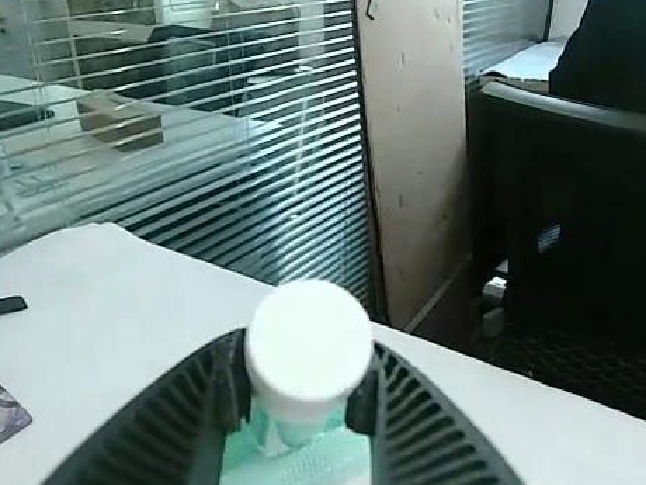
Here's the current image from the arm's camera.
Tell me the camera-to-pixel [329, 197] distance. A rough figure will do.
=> Approximately 130 centimeters.
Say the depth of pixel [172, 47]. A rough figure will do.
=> Approximately 93 centimeters.
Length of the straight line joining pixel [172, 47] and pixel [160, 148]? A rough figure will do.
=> Approximately 15 centimeters.
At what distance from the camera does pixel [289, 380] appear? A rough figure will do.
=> Approximately 11 centimeters.
